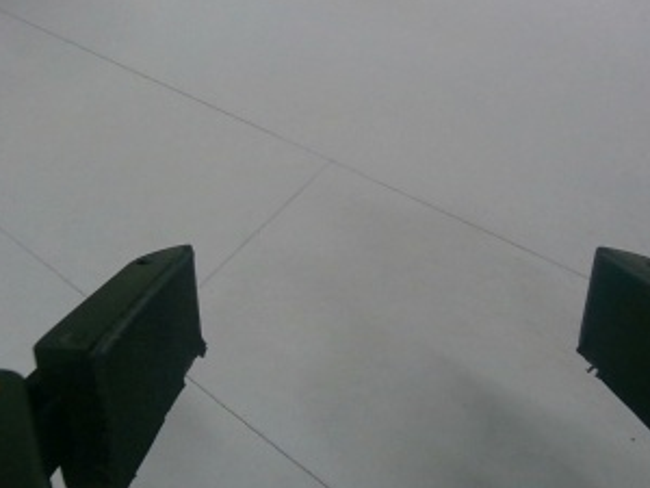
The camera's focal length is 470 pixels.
Input: Which sits further from the lens, pixel column 124, row 463 or pixel column 293, row 291?
Output: pixel column 293, row 291
Input: I want to know how far pixel column 245, row 317 is from pixel column 622, row 463.
Output: about 10.5 cm
Input: What's the depth of pixel column 245, row 317 in this frame?
Output: about 14.1 cm
Input: How far is pixel column 622, row 463 from me, looking through this camera?
Output: about 10.9 cm
Input: What depth does the camera see pixel column 274, row 198 at?
Output: about 17.1 cm
Input: Can you tell me whether pixel column 74, row 70 or pixel column 317, row 228 is closer to the camera?
Output: pixel column 317, row 228
Input: Pixel column 317, row 228 and pixel column 293, row 291: distance?
Output: about 2.6 cm
Input: What's the as-the-crow-flies distance from pixel column 274, row 198 to pixel column 74, row 70?
Output: about 13.7 cm
